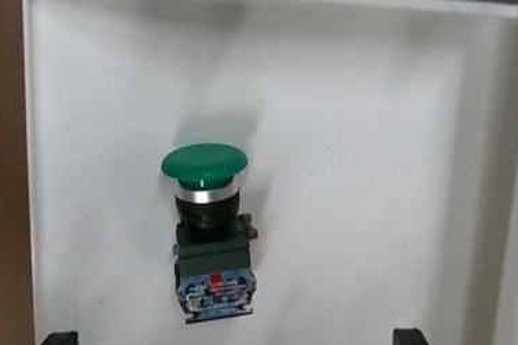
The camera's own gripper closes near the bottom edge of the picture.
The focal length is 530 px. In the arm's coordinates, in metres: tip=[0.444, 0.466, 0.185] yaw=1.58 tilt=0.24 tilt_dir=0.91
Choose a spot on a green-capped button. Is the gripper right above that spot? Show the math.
Green-capped button: pixel (205, 167)
Where the gripper would land: (211, 236)
Offset right in the image ≈ -0.001 m
Offset up in the image ≈ 0.032 m
Image right, in the arm's axes = (cos(yaw), sin(yaw)) = (cos(1.58), sin(1.58)) = (-0.009, 1.000)
Image up, in the arm's axes = (-sin(yaw), cos(yaw)) = (-1.000, -0.009)
Move = offset right * image right + offset up * image up = -0.001 * (-0.009, 1.000) + 0.032 * (-1.000, -0.009) = (-0.032, -0.001) m
Target = tip + move = (0.444, 0.466) + (-0.032, -0.001) = (0.412, 0.465) m
Distance to move = sqrt((-0.032)^2 + (-0.001)^2) = 0.032 m
Lined up (within 0.02 m)? 0.032 >= 0.02, so no
